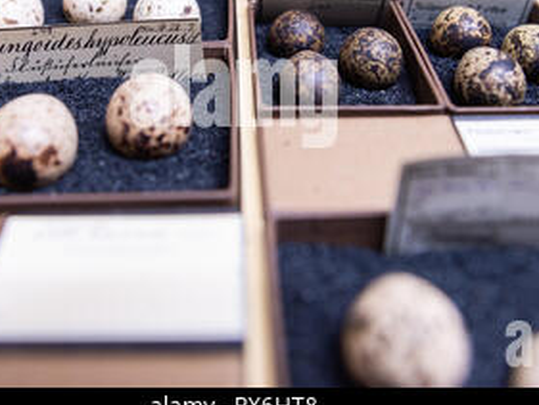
Judging from the image, how far is the white speckled egg @ x=31, y=142 from the speckled bird egg @ x=405, y=336?
[A] 9.6 inches
[B] 19.7 inches
[C] 2.3 inches
[D] 4.7 inches
[D] 4.7 inches
Width across the speckled bird egg @ x=405, y=336, please.
[A] 1.1 inches
[B] 2.0 inches
[A] 1.1 inches
What's the z-distance of the speckled bird egg @ x=405, y=336 from the camera?
[A] 11.7 inches
[B] 17.3 inches
[C] 7.9 inches
[D] 5.3 inches
[C] 7.9 inches
